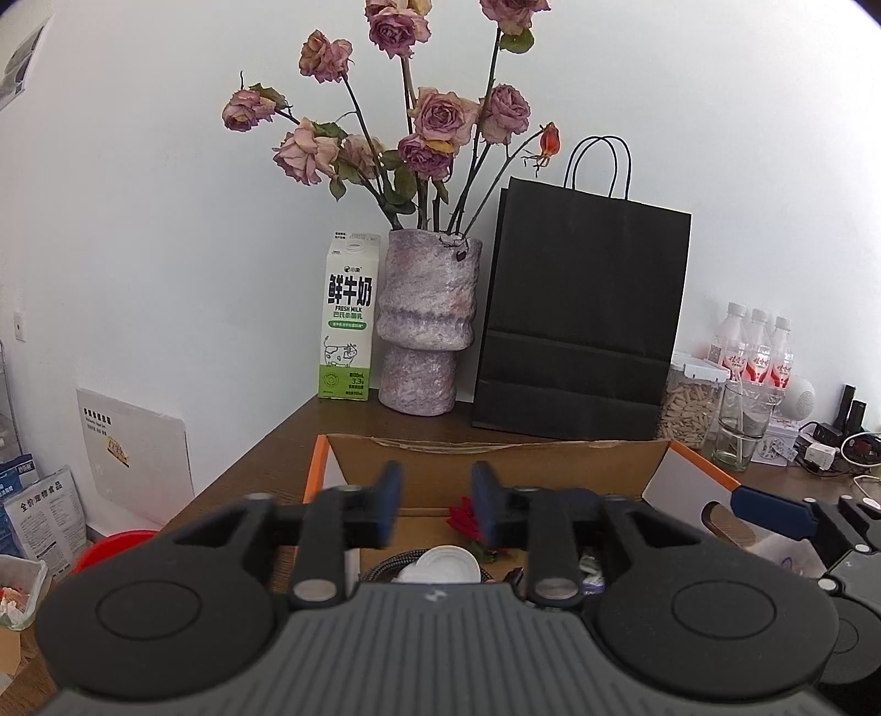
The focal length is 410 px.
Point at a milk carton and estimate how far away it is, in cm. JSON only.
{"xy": [353, 257], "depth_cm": 52.8}
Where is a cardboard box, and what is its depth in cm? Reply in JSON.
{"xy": [665, 473], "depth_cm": 35.2}
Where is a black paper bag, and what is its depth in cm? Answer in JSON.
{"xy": [588, 272], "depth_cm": 48.8}
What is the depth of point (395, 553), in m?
0.275
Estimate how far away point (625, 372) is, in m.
0.501
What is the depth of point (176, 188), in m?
0.623
